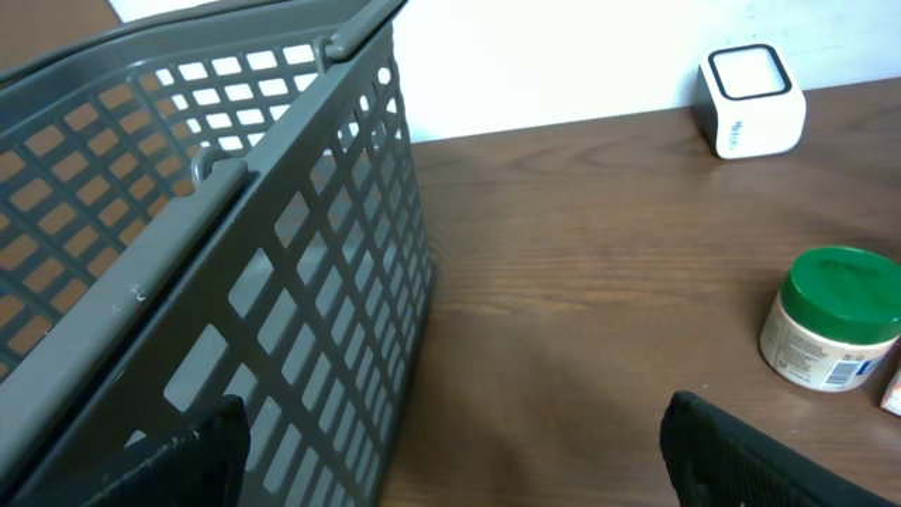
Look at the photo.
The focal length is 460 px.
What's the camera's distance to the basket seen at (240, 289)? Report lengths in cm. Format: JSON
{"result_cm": 16}
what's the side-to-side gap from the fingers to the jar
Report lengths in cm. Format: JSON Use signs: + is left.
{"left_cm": -24}
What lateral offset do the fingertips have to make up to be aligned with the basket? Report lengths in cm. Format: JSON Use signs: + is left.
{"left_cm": 7}
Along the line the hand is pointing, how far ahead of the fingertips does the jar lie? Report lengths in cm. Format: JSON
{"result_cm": 16}
